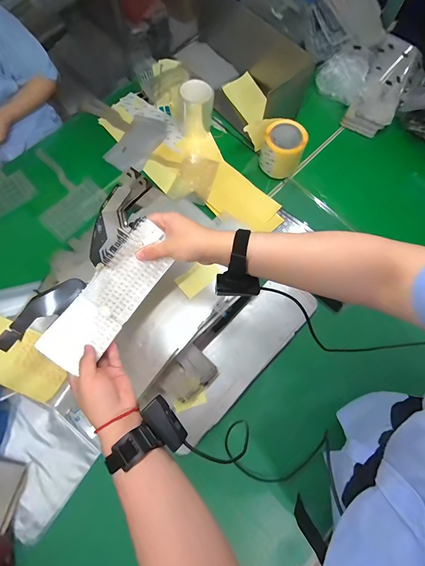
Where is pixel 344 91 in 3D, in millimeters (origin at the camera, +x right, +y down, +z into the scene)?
(410, -596, 863)

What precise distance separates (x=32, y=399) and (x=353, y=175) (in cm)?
120.5

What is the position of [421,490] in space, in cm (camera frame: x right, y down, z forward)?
(18.4, 18.3, 24.5)

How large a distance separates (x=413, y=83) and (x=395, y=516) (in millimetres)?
1253

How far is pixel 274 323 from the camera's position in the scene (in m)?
0.639

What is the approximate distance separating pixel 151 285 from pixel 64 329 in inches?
5.85

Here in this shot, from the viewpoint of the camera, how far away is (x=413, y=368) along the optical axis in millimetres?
523

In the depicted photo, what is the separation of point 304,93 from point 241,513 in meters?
1.202

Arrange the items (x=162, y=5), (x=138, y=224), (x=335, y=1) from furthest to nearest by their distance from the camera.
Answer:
(x=162, y=5), (x=335, y=1), (x=138, y=224)

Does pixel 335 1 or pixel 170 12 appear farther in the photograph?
pixel 170 12

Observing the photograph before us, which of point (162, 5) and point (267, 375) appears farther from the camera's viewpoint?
point (162, 5)

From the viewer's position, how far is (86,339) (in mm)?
433

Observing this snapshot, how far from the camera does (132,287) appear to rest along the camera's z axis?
45.2cm

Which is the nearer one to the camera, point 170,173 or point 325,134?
point 170,173

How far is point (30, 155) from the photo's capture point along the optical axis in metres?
0.834

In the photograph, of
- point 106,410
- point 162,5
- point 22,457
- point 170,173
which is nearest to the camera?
point 106,410

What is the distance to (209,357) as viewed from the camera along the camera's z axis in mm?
643

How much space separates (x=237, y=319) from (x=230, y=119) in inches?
29.21

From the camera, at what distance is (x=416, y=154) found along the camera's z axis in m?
0.879

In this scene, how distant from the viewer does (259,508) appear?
2.260ft

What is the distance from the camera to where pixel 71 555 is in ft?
1.984

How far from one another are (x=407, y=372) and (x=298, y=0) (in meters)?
1.081

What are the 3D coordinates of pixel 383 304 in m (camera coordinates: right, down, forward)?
(0.216, 0.027, 0.351)
